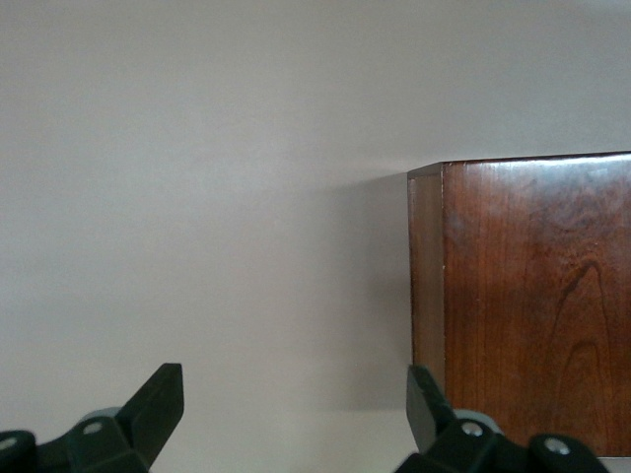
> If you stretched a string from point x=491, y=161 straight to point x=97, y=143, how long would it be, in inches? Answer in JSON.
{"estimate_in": 23.8}
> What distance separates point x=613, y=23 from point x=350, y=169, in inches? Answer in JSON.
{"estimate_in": 17.4}
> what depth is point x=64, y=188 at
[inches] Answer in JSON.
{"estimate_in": 25.4}
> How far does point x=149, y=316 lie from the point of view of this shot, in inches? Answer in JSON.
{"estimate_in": 26.3}
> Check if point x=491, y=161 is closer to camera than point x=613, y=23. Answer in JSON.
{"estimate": true}
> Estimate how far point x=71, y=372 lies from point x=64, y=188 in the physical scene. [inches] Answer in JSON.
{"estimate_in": 13.1}
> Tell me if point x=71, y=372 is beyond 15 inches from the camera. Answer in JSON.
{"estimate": true}
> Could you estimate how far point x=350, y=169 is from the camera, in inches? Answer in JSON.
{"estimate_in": 24.2}
